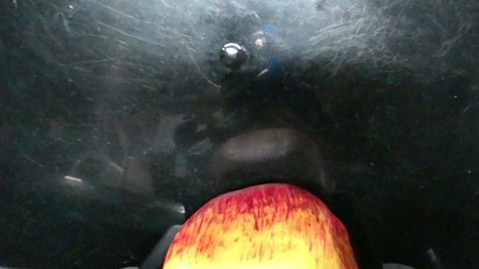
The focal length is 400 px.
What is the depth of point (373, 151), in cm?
15.7
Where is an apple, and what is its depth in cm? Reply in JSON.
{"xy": [261, 262], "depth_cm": 10.5}
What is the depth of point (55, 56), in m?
0.147
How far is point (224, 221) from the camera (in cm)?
11.9
